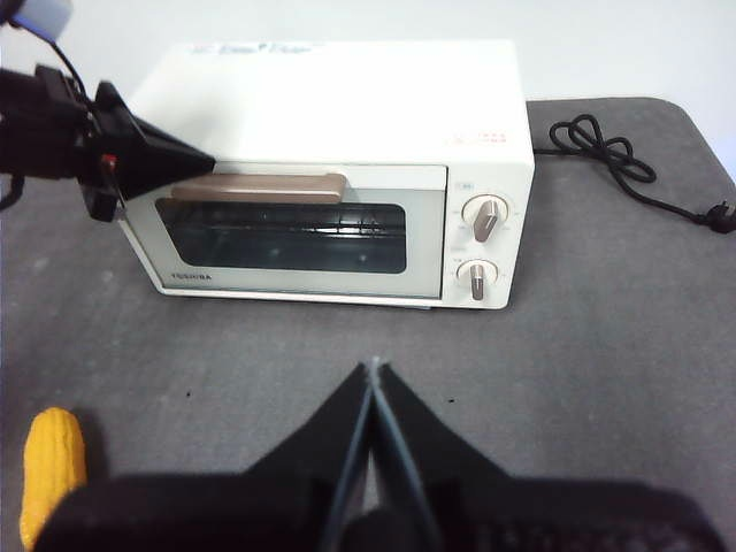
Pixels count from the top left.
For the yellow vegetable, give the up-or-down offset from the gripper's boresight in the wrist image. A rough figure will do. 9 inches down in the wrist view.
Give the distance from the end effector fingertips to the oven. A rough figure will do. Approximately 14 inches.
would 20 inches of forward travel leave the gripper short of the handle No.
